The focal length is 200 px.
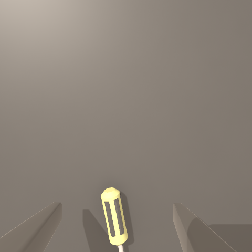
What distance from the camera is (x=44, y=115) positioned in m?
0.14

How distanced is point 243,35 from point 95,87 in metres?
0.11

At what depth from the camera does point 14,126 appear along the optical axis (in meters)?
0.14

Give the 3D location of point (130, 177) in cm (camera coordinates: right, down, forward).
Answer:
(0.4, 3.9, 14.9)

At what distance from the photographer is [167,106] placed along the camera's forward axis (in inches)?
5.65

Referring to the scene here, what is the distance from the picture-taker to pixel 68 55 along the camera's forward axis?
0.14 m

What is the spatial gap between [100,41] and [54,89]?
46mm

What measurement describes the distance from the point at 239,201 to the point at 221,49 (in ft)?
0.39

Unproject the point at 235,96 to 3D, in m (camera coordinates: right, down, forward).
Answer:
(0.081, -0.022, 0.144)

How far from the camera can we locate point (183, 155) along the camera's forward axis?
14.8cm

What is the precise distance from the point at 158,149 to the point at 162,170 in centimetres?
1.6

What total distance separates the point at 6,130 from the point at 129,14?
0.12 metres

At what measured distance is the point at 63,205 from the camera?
0.15 m

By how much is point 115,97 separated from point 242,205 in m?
0.13

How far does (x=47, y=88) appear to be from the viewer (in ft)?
0.46

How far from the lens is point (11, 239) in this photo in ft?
0.29

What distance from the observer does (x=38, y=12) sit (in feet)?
0.44

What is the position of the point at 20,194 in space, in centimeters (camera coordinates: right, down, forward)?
(-7.9, 5.1, 14.9)
